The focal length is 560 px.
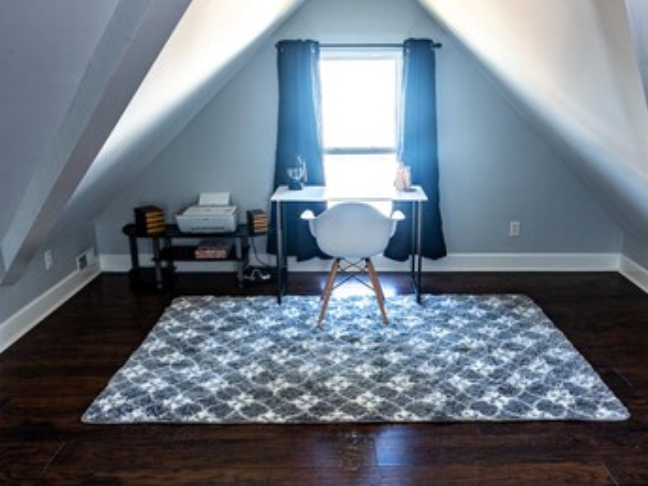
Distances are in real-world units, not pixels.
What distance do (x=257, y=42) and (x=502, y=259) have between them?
248 centimetres

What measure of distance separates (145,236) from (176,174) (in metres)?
0.57

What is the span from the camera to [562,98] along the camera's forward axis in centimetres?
255

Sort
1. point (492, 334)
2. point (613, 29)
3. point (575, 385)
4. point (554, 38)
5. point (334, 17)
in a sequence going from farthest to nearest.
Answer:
point (334, 17)
point (492, 334)
point (575, 385)
point (554, 38)
point (613, 29)

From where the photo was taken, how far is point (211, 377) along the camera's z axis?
2.89 meters

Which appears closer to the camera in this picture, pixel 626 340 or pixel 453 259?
pixel 626 340

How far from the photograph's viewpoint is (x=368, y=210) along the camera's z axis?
10.6ft

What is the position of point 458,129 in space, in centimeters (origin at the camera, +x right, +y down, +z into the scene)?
(105, -89, 418)

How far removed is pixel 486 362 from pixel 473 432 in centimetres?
62

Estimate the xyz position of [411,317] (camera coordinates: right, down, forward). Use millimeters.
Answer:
(563, 461, 3528)

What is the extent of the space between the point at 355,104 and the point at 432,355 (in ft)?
7.04

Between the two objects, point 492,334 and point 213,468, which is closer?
point 213,468

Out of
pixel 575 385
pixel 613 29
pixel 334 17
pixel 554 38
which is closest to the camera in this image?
pixel 613 29

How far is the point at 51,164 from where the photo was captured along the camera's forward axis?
7.28ft

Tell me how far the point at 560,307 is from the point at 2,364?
328 cm

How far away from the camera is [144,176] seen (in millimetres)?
4414

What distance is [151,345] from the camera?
129 inches

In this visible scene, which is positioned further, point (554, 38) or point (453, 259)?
point (453, 259)

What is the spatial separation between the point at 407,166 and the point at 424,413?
82.7 inches

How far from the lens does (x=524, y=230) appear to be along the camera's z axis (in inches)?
170

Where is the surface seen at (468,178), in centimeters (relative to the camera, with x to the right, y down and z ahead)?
(114, -52, 427)

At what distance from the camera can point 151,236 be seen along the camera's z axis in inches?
163

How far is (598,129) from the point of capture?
243 cm
